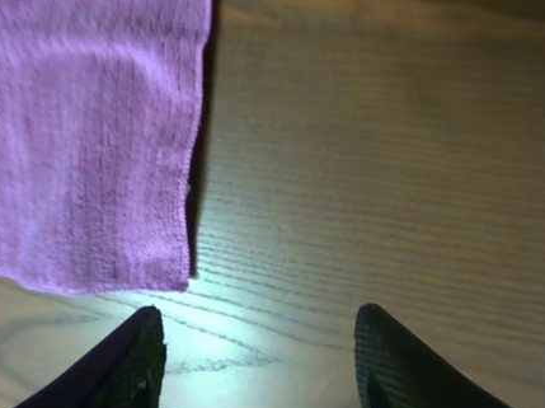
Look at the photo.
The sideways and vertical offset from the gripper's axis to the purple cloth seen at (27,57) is 13 cm left and 4 cm up.
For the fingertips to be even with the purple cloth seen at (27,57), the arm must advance 17 cm.
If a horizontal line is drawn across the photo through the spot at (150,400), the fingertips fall above it.
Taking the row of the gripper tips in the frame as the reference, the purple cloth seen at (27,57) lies above it.
